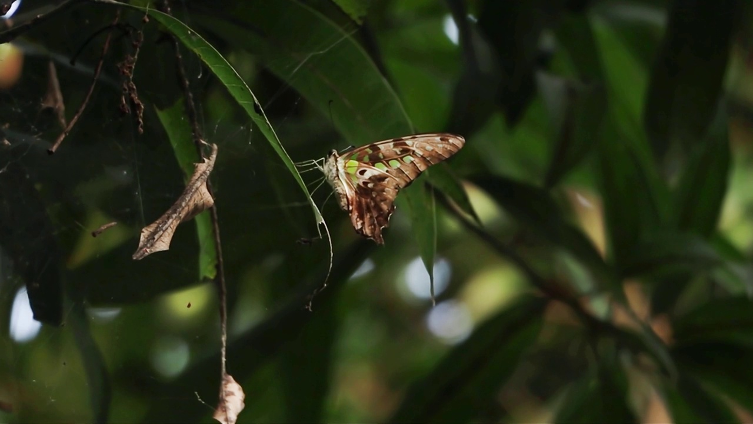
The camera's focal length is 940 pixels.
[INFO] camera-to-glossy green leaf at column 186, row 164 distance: 13 inches.
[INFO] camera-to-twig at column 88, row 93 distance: 13 inches.
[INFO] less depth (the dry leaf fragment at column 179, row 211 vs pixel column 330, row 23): The dry leaf fragment at column 179, row 211.
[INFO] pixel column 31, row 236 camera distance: 14 inches.
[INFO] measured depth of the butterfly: 13 inches.
